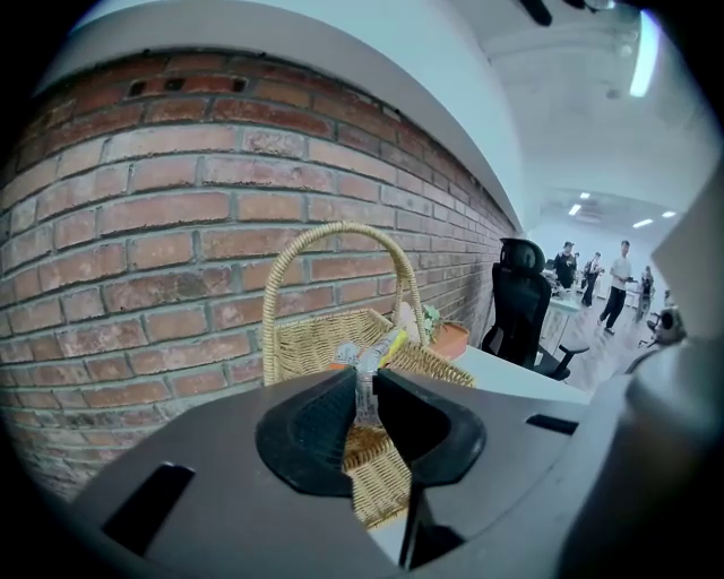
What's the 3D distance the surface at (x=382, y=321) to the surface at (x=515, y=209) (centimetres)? I'd say 155.6 centimetres.
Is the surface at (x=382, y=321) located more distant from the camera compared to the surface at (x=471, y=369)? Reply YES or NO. NO
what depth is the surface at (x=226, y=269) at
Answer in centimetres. Looks like 22.4 centimetres.
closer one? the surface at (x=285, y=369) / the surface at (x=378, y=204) The closer one is the surface at (x=285, y=369).
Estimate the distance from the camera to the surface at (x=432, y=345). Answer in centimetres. Around 42.3 centimetres.
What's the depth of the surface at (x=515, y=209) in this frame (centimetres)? That's 102.7 centimetres.
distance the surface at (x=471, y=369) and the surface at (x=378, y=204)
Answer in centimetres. Somewhere around 51.3 centimetres.
